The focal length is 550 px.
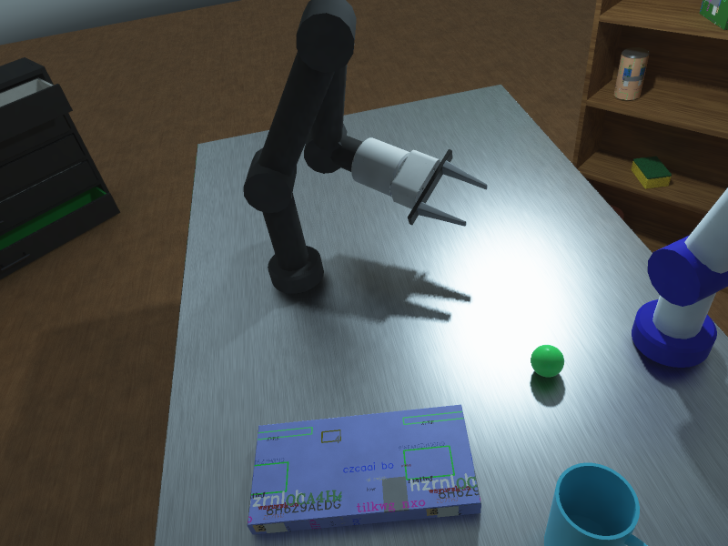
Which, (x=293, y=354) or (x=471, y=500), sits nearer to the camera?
(x=471, y=500)

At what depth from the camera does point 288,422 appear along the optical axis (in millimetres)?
658

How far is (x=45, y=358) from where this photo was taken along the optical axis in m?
1.702

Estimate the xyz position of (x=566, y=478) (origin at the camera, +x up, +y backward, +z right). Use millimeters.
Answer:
(-184, -497, 182)

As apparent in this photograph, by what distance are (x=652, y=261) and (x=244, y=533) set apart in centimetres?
54.2

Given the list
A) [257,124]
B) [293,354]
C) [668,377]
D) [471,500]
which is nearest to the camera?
[471,500]

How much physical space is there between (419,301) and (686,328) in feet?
1.115

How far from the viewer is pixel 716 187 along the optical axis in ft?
5.029

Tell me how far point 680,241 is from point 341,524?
47.8 centimetres

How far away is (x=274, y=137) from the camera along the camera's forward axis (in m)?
0.698

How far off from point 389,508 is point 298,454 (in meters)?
0.121

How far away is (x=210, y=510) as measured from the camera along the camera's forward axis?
614 mm

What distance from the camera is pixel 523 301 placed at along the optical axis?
2.577 feet

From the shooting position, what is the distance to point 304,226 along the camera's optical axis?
98.3 centimetres

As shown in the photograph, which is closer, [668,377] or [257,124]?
[668,377]

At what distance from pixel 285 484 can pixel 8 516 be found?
3.659 ft

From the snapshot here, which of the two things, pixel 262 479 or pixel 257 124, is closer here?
pixel 262 479

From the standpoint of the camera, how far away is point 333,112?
2.448ft

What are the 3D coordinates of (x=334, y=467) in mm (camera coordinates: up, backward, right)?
(-214, -608, -33)

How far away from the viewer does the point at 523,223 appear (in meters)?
0.913

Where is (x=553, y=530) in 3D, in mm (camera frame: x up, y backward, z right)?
(-231, -497, 170)

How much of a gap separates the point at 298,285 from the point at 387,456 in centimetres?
32.0

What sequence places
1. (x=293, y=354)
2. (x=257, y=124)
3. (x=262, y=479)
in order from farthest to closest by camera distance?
(x=257, y=124), (x=293, y=354), (x=262, y=479)
